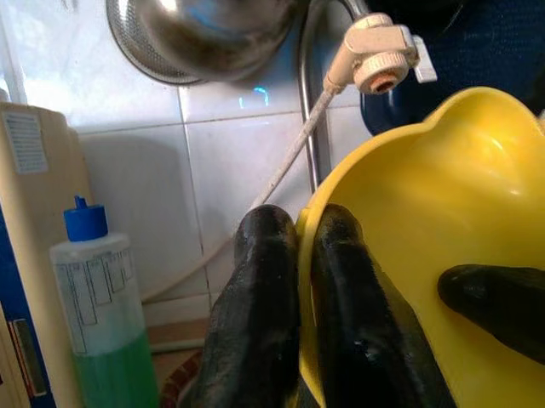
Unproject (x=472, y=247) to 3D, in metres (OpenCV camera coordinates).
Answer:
(0.089, 0.020, 0.153)

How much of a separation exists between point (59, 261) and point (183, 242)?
0.200 m

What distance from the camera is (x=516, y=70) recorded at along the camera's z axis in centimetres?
44.4

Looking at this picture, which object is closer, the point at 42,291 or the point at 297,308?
the point at 297,308

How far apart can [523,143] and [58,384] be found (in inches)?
14.35

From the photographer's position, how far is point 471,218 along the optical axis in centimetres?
15.4

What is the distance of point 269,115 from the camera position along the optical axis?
45.9cm

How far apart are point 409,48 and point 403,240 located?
0.189 m

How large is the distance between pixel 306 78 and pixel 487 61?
23.6 cm

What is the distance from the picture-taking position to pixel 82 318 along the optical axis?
10.60 inches

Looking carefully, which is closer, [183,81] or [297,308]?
[297,308]

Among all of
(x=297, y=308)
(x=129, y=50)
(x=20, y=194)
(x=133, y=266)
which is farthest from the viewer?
(x=129, y=50)

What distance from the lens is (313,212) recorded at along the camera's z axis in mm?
93

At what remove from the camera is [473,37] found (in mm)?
428

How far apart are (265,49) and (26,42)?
0.962 ft

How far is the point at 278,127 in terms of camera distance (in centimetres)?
46.3

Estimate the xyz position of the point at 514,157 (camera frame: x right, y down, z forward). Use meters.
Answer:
(0.103, -0.020, 0.146)

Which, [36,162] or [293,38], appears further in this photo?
[293,38]

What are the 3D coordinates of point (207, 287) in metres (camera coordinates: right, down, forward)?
(-0.096, 0.118, 0.473)

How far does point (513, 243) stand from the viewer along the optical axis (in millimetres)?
148

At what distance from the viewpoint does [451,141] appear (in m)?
0.144

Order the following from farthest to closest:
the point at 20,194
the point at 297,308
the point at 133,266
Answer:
the point at 133,266 > the point at 20,194 > the point at 297,308

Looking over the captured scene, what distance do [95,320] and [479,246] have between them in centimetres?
27.5
